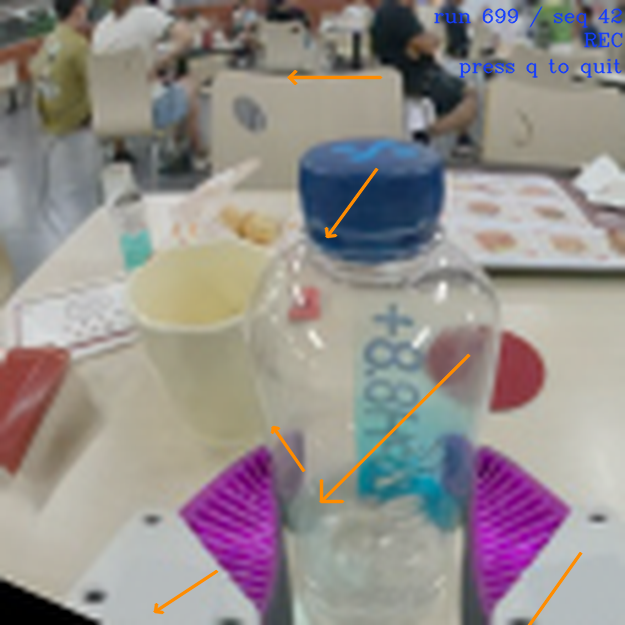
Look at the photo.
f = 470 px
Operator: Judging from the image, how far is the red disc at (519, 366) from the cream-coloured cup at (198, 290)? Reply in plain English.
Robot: Measured in 3D, the distance from the red disc at (519, 366) to the cream-coloured cup at (198, 290) is 23.5 cm.
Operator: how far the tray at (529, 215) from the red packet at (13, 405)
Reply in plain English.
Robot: Taking depth into account, the tray at (529, 215) and the red packet at (13, 405) are 55.6 cm apart.
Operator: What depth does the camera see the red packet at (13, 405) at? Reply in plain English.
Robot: The camera depth at the red packet at (13, 405) is 26.6 cm.
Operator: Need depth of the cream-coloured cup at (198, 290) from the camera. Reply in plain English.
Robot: The cream-coloured cup at (198, 290) is at a depth of 30.2 cm.
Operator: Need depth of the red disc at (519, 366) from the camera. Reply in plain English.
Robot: The red disc at (519, 366) has a depth from the camera of 33.0 cm.
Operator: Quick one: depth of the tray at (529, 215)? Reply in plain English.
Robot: The estimated depth of the tray at (529, 215) from the camera is 51.7 cm.
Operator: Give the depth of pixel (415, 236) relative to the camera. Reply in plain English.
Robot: Pixel (415, 236) sits 8.6 cm from the camera.
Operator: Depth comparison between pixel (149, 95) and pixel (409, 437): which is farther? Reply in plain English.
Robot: Of pixel (149, 95) and pixel (409, 437), the more distant from the viewpoint is pixel (149, 95).
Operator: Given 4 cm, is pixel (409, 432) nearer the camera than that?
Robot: no
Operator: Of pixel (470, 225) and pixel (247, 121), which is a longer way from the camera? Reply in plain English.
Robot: Measured from the camera, the farther of pixel (470, 225) and pixel (247, 121) is pixel (247, 121).
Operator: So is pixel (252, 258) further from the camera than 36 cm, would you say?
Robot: no
